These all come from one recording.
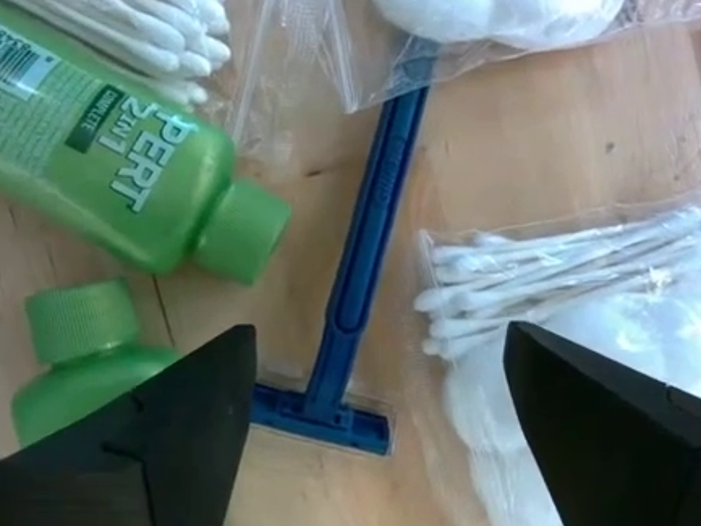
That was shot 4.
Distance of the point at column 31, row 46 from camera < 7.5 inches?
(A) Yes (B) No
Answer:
A
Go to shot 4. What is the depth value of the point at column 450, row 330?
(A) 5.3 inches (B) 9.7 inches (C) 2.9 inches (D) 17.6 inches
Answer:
A
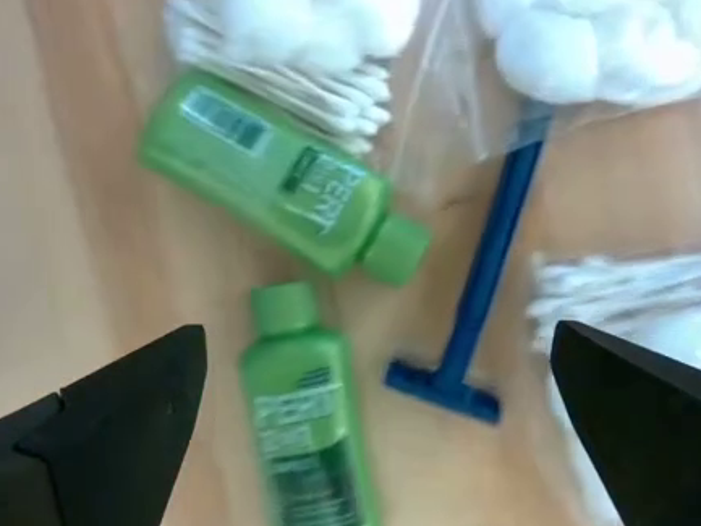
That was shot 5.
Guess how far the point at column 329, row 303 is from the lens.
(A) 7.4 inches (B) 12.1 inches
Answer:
A
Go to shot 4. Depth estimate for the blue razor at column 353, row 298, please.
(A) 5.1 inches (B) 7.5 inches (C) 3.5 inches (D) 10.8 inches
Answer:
A
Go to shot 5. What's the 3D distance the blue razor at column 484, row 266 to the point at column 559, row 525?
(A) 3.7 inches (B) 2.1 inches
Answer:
A
